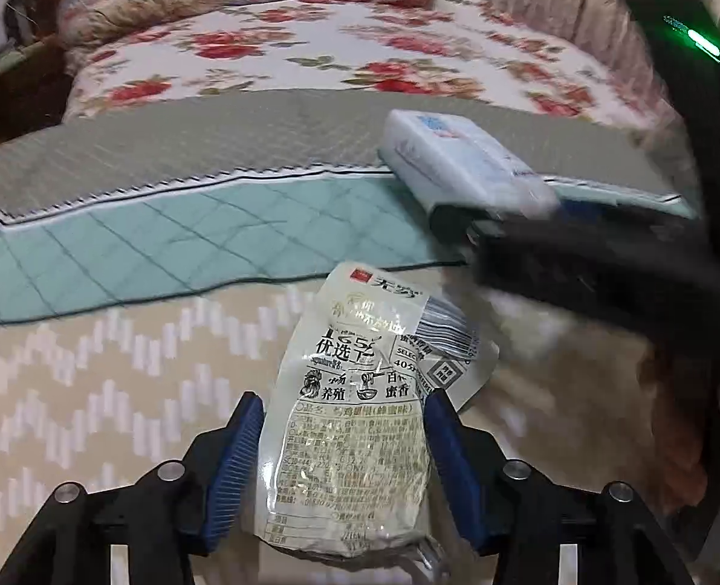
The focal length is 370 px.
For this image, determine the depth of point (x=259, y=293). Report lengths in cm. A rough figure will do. 16
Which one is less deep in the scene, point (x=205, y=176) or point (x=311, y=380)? point (x=311, y=380)
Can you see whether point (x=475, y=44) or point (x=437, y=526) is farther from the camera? point (x=475, y=44)
